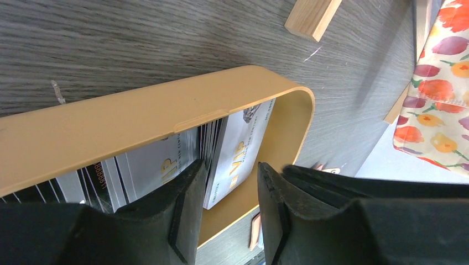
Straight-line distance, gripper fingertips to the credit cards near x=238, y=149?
1.1cm
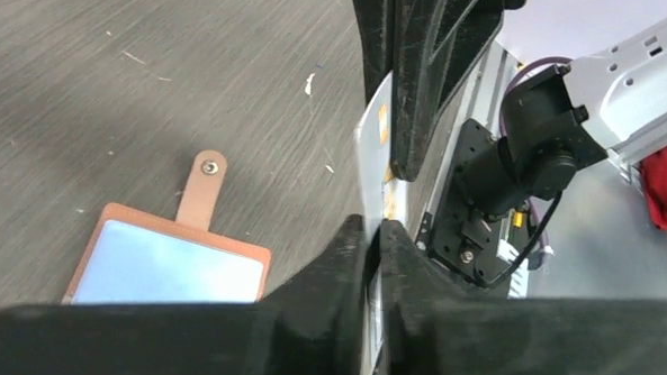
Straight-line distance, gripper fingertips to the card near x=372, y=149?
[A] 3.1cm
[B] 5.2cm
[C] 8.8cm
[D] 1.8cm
A
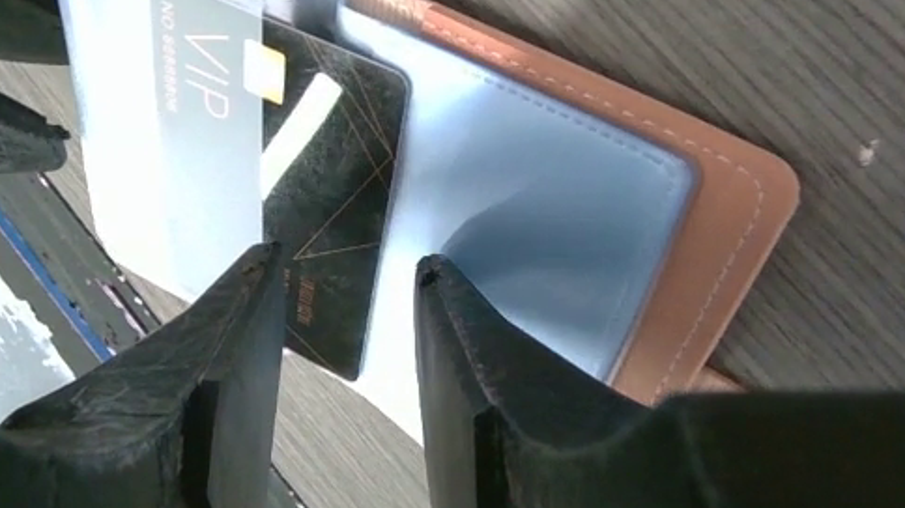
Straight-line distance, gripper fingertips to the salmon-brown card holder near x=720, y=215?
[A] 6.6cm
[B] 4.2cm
A
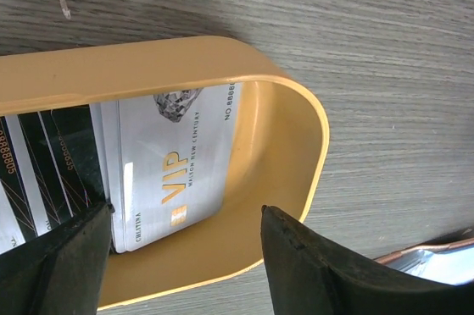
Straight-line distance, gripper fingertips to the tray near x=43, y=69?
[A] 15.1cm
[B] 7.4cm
B
